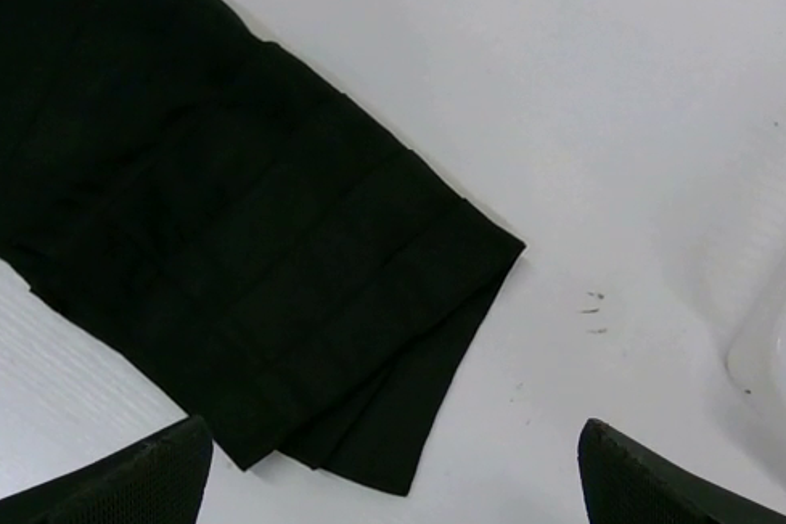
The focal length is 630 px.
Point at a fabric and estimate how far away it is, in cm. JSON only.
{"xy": [201, 203], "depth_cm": 35.7}
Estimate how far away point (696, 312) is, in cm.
40.8
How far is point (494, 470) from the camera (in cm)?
38.3
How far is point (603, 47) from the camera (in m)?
0.412
